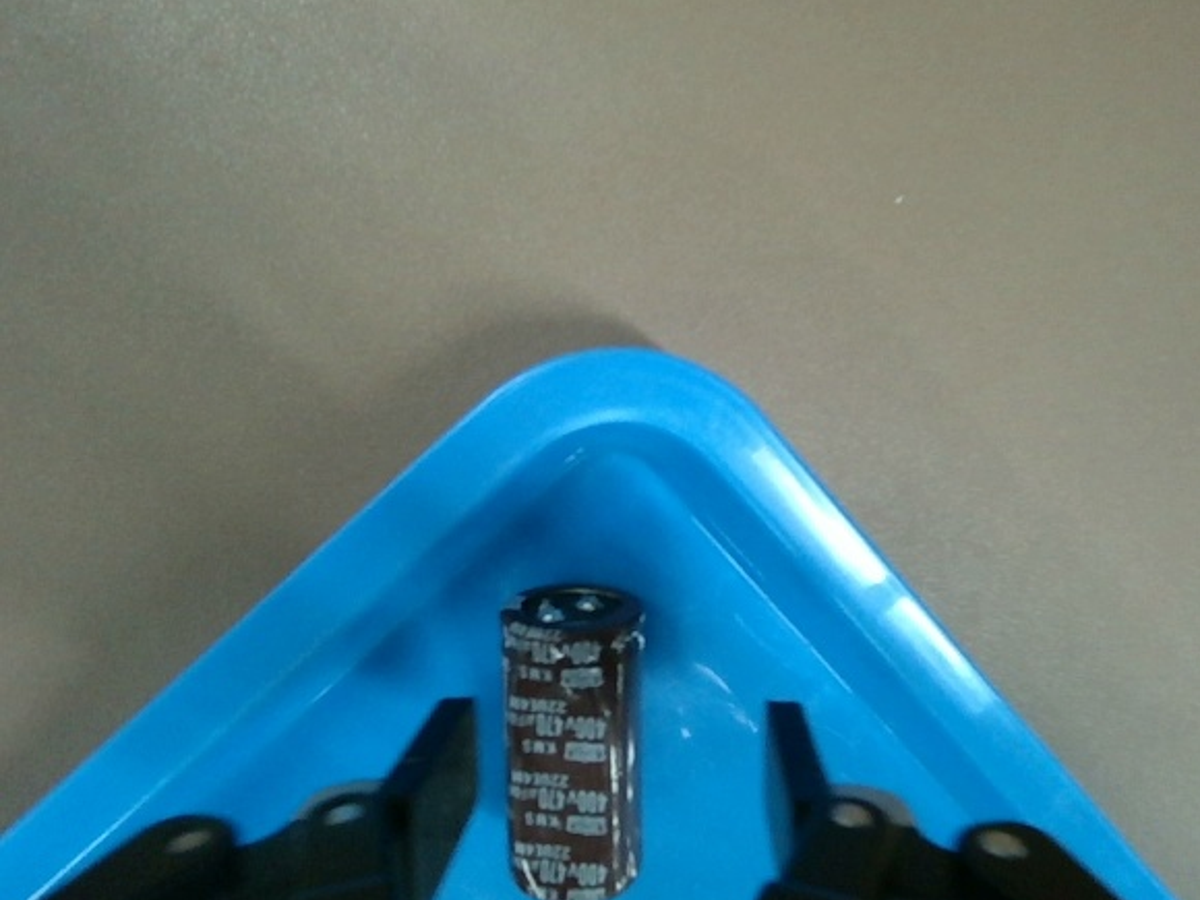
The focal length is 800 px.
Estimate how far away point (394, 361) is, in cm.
16.9
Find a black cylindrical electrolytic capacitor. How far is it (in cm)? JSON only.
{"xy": [572, 640], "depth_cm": 15.0}
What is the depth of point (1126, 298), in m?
0.188
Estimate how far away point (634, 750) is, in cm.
16.1
